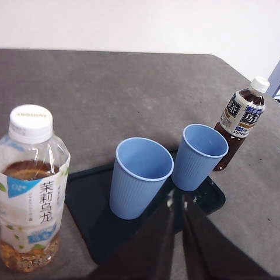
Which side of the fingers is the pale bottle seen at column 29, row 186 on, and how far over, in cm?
That's 12.5 cm to the left.
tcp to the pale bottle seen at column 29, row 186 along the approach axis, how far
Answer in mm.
Estimated 88 mm.
